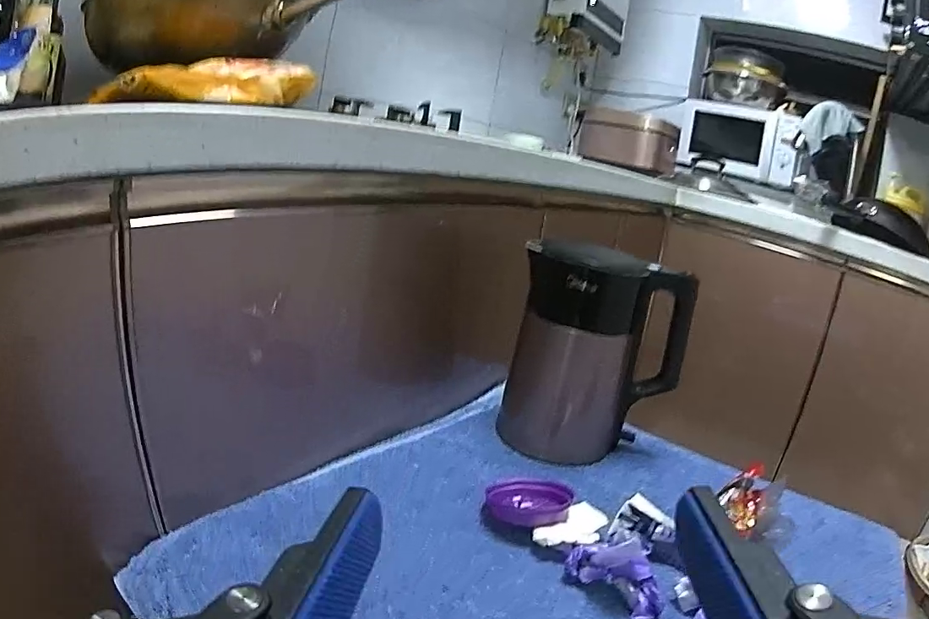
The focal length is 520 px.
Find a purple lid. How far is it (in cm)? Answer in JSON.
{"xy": [529, 503], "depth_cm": 48.6}
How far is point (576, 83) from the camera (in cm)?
165.2
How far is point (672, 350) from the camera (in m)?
0.59
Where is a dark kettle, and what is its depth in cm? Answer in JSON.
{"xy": [588, 354], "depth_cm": 55.6}
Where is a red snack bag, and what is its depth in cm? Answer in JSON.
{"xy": [744, 506], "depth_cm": 44.9}
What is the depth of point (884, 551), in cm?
47.4
